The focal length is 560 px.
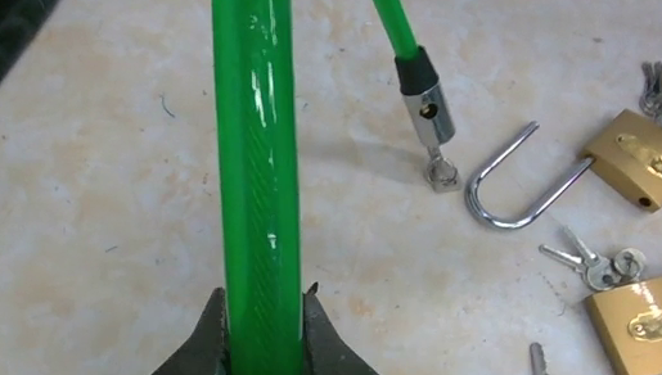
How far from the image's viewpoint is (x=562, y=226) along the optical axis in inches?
14.03

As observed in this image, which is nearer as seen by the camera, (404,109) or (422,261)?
(422,261)

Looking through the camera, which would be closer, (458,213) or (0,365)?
(0,365)

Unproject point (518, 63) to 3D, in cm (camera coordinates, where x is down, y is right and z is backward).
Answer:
(-8.5, 12.8, -40.8)

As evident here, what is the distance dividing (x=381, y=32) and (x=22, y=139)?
10.07 inches

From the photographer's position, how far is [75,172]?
1.117ft

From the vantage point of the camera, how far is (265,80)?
91mm

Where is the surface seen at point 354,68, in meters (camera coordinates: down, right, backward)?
(-0.081, 0.014, -0.394)

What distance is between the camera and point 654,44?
1.395 feet

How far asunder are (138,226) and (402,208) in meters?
0.164

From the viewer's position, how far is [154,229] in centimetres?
32.9

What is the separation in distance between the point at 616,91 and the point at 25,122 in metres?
0.399

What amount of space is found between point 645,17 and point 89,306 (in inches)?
17.01

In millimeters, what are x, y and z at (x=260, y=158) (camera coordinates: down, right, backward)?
(-5, -12, -91)

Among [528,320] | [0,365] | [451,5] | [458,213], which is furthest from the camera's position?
[451,5]

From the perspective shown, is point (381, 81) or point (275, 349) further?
point (381, 81)

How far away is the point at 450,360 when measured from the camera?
31.4 cm

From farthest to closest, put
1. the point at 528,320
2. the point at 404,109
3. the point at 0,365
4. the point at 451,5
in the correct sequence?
1. the point at 451,5
2. the point at 404,109
3. the point at 528,320
4. the point at 0,365

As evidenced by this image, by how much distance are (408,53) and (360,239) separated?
0.364 feet

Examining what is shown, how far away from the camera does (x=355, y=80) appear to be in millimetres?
390

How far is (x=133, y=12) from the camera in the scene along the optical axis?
0.399 metres

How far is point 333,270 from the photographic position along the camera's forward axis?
33.0 centimetres

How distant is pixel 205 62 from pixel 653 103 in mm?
303
